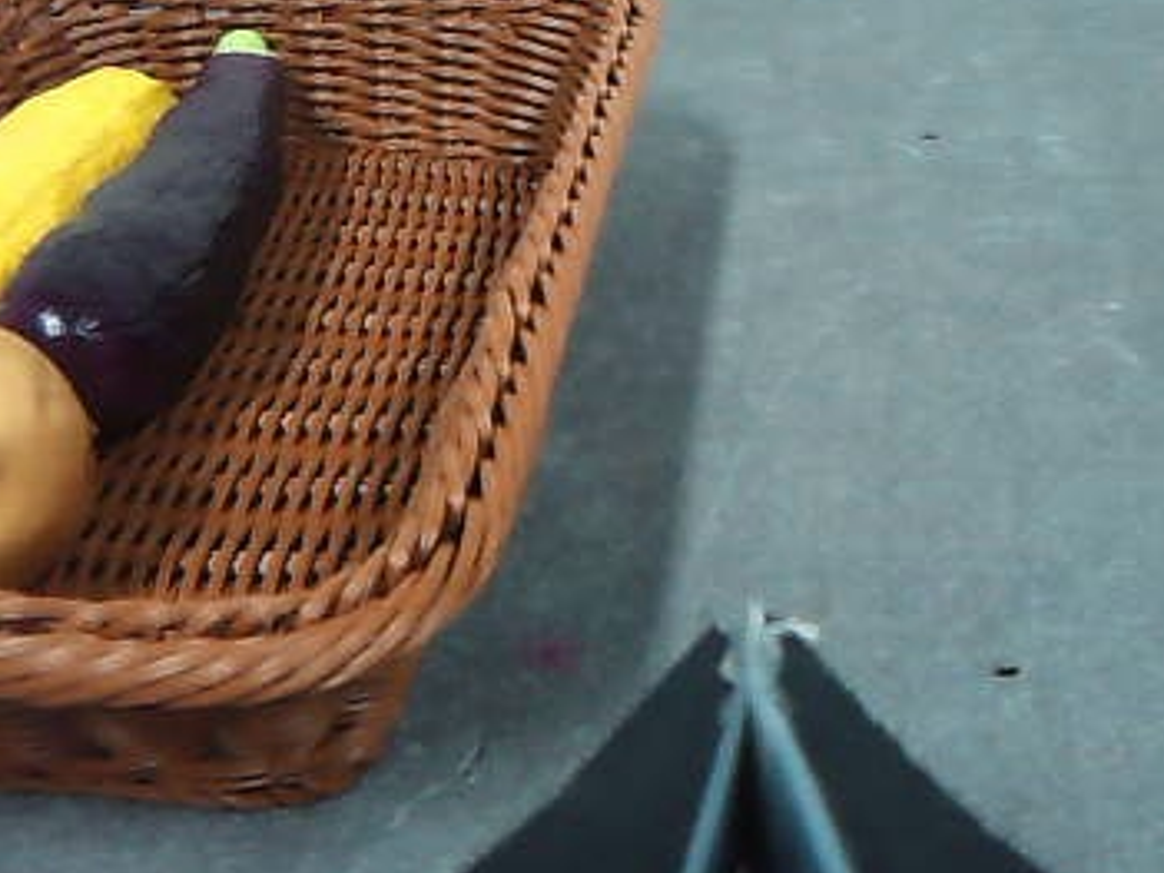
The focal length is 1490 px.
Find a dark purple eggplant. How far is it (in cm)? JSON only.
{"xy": [130, 290], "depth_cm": 30.9}
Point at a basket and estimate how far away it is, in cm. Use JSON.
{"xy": [220, 648], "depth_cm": 20.8}
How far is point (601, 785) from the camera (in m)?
0.096
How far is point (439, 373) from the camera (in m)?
0.353
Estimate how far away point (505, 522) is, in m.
0.240
